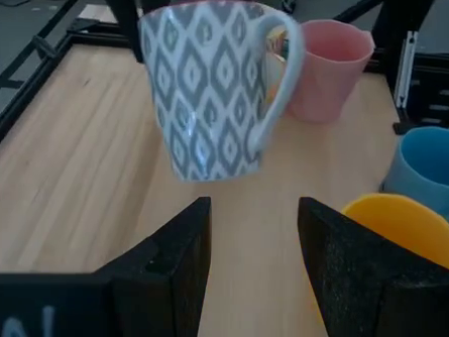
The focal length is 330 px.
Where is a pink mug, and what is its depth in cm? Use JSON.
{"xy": [339, 43], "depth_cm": 40.1}
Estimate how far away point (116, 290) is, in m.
0.04
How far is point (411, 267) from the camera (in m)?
0.06
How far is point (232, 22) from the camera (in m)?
0.19
